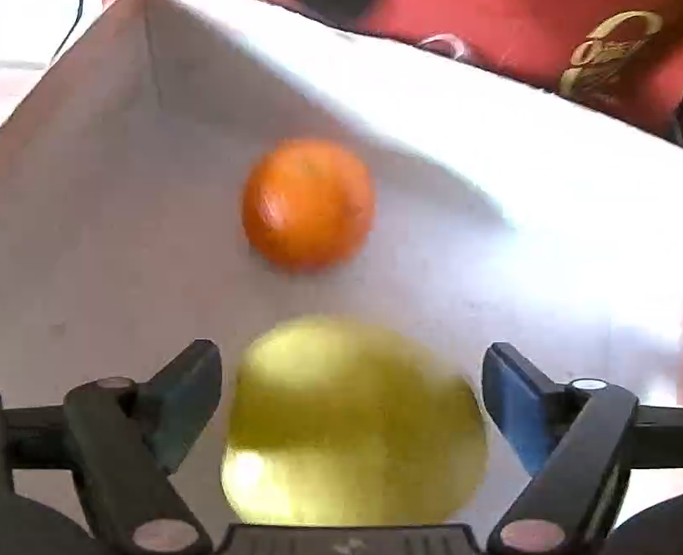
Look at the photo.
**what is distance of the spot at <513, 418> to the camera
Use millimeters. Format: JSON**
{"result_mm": 109}

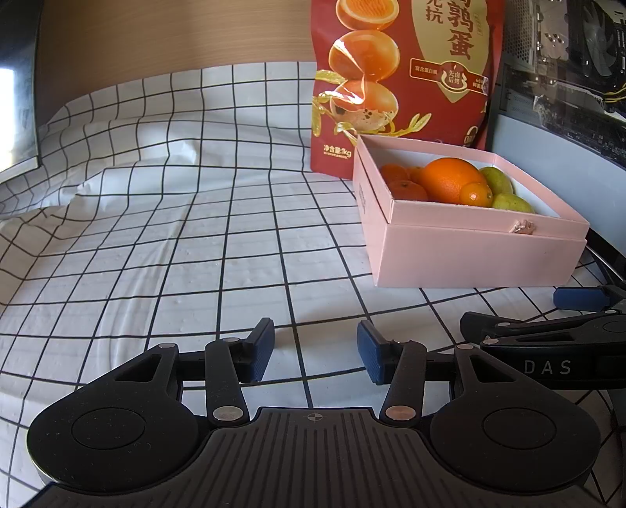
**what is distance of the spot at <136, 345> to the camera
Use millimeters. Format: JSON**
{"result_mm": 154}

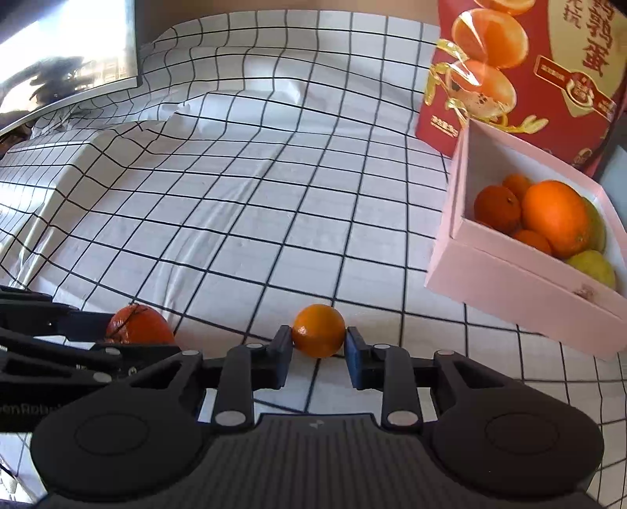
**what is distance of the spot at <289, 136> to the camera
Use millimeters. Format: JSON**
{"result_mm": 339}

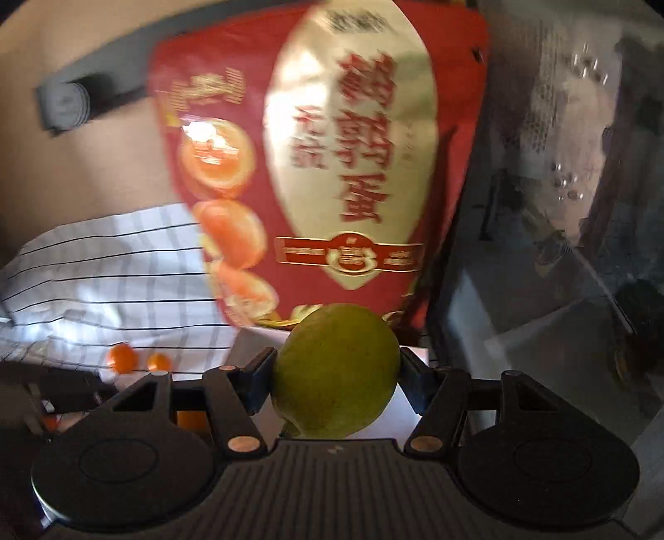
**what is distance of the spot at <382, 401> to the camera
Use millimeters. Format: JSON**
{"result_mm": 109}

